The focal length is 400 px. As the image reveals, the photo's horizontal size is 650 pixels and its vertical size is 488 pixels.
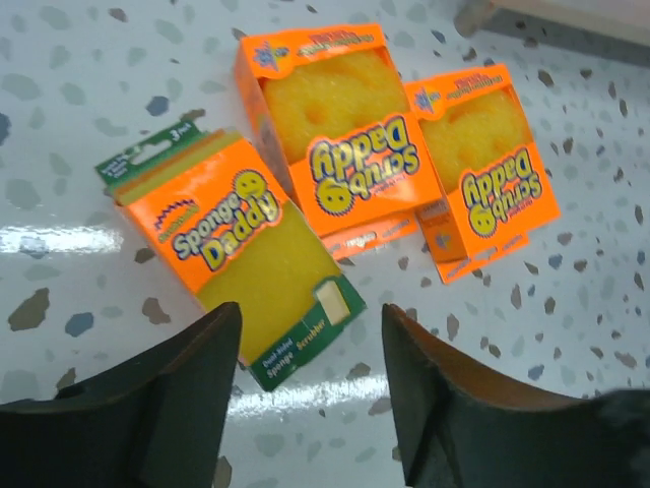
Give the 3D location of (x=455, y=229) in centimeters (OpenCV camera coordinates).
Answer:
(8.8, -1.3, 28.1)

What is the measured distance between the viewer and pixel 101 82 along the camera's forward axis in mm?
249

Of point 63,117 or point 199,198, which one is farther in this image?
point 63,117

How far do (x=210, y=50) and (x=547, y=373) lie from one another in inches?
14.78

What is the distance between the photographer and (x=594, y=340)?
36.7 cm

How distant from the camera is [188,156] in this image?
198mm

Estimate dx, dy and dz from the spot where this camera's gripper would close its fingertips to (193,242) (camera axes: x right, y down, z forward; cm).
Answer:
(-5.8, -2.7, 4.2)

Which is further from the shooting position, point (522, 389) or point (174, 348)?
point (174, 348)

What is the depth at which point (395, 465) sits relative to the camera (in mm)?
282

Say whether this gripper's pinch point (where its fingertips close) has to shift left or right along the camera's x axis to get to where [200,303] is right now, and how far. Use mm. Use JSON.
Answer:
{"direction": "left", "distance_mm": 54}

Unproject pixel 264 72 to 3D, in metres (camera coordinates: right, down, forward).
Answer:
(-0.041, -0.107, 0.242)

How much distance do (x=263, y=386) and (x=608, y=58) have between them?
1.628 feet

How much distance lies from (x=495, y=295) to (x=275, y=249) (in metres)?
0.214

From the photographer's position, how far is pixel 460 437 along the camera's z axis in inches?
2.51

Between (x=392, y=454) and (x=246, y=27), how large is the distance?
1.075ft

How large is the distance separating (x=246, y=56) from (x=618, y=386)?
42.6 centimetres

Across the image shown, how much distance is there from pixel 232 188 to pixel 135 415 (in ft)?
0.481

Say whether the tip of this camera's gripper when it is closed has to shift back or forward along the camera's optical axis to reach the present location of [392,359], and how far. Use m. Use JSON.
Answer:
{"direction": "back", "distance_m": 0.024}

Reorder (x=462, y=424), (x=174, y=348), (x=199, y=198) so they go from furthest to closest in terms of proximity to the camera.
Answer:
(x=199, y=198)
(x=174, y=348)
(x=462, y=424)

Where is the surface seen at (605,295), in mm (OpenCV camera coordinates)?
(266, 47, 380)

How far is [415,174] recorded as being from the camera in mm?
271

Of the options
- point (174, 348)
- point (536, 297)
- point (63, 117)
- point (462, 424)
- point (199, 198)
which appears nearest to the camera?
point (462, 424)

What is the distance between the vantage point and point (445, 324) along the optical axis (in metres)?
0.313

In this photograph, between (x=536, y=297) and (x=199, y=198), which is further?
(x=536, y=297)

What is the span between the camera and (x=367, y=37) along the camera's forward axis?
0.888 ft

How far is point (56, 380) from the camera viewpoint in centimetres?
22.0

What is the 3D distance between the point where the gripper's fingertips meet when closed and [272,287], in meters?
0.057
